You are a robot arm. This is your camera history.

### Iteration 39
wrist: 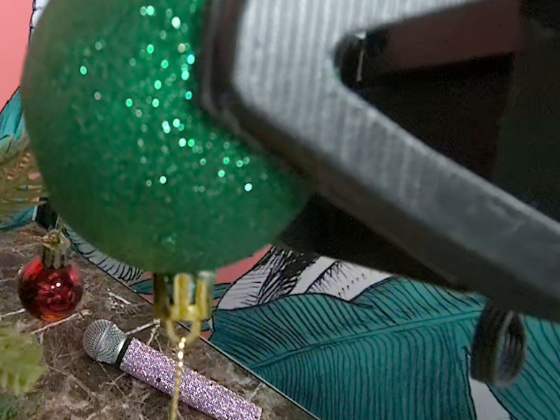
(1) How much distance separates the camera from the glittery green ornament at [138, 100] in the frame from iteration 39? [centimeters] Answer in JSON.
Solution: {"result_cm": 6.4}

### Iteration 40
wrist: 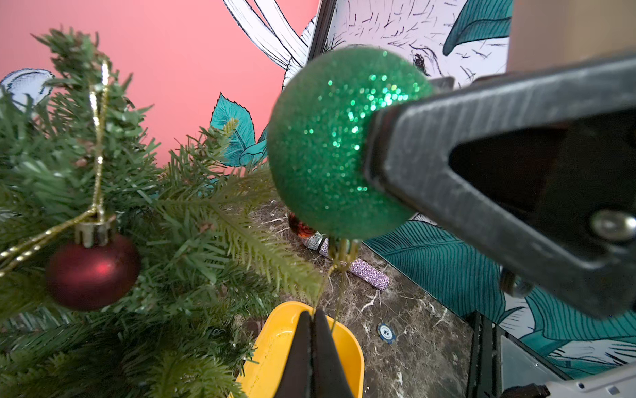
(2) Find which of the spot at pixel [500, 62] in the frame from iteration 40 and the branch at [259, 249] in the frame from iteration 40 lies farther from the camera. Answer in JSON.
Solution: {"result": "spot at pixel [500, 62] in the frame from iteration 40"}
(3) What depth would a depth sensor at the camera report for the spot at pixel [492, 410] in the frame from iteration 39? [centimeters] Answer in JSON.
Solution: {"result_cm": 67.4}
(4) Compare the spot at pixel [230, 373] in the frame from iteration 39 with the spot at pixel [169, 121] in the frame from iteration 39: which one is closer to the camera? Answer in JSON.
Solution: {"result": "spot at pixel [169, 121] in the frame from iteration 39"}
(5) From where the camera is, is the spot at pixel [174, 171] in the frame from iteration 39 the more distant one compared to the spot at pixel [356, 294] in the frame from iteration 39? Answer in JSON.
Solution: {"result": false}
